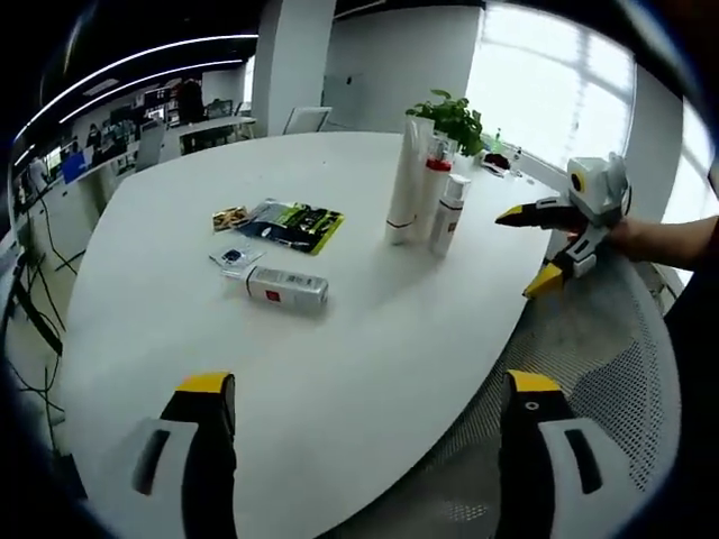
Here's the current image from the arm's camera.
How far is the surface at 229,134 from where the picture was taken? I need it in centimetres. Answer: 246.4 cm
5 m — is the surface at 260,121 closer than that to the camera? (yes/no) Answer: yes
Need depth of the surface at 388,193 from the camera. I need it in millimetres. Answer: 517 mm
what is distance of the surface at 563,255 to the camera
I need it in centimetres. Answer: 19.6 cm
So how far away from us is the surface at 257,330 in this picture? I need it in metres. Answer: 0.214 m
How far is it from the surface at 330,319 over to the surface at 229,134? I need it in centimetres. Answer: 343.0 cm
